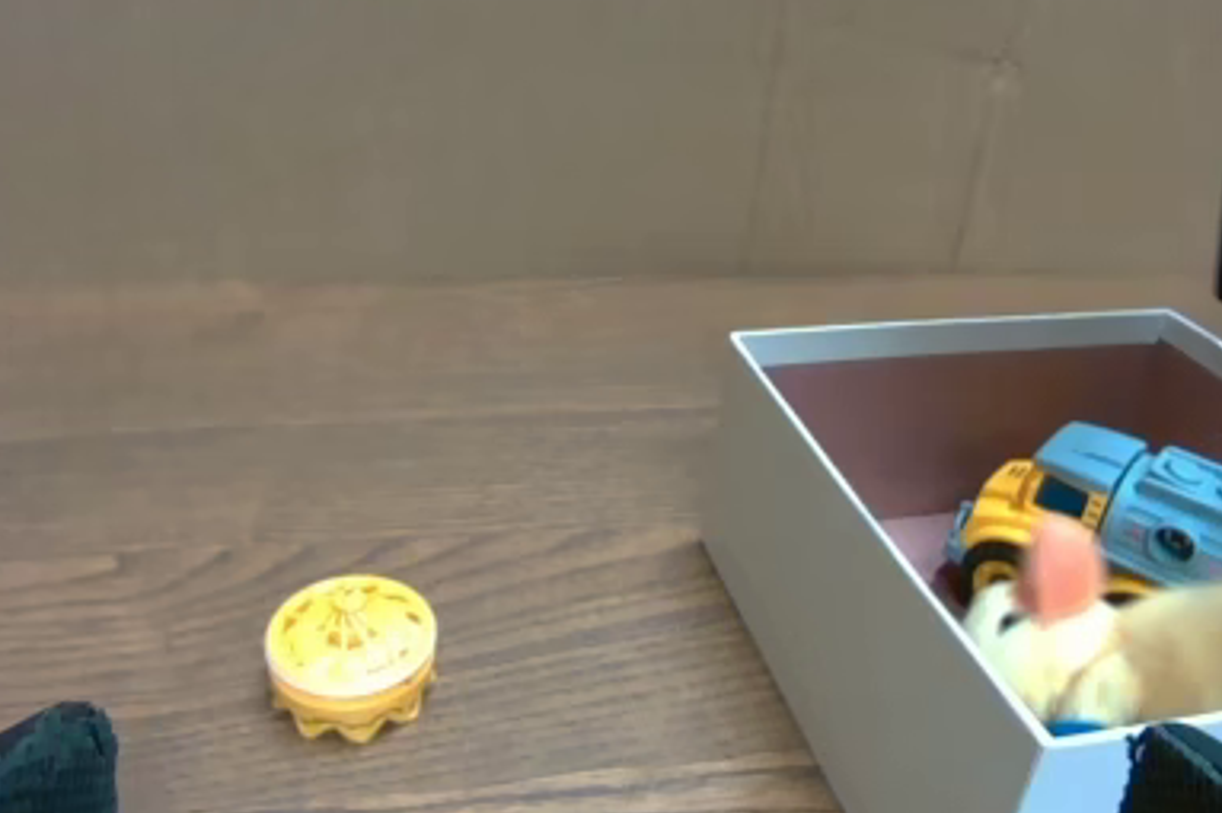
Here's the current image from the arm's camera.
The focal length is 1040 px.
Which way, left or right, would the truck @ (1191, 521) travel in the picture if someone kicked it straight at the yellow round toy @ (355, 626)?
=> left
If the camera photo were rotated 360 degrees, which side of the yellow round toy @ (355, 626) would the truck @ (1191, 521) appear on: right or left?
=> right
